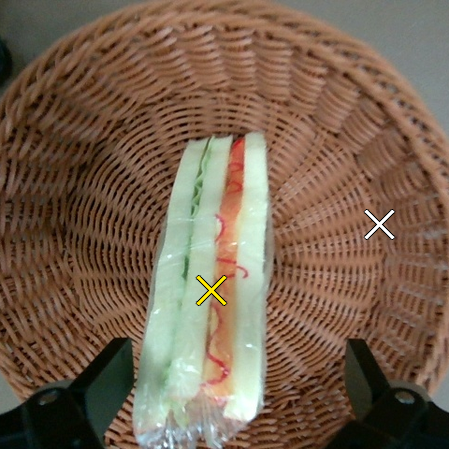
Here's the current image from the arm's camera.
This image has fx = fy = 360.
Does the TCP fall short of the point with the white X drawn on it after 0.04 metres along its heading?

Yep

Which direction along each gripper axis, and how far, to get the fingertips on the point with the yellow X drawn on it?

0.012 metres left, 0.027 metres up, 0.004 metres back

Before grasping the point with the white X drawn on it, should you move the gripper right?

Yep

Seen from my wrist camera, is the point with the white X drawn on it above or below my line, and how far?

0.042 metres up

